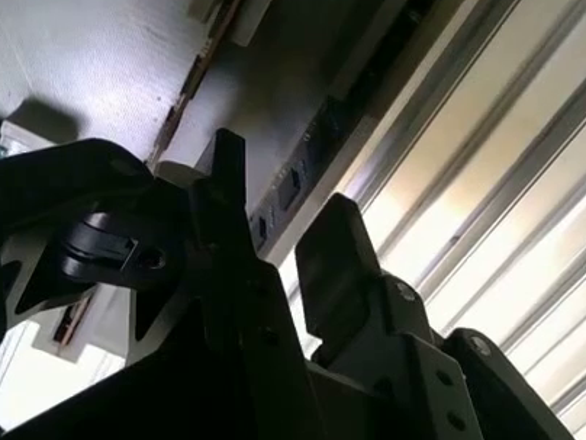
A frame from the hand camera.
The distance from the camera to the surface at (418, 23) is 0.126 m.
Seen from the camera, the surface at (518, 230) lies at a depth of 0.189 m.
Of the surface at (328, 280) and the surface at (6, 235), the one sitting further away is the surface at (328, 280).
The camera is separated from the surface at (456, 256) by 0.193 m.
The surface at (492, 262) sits 0.195 m from the camera.
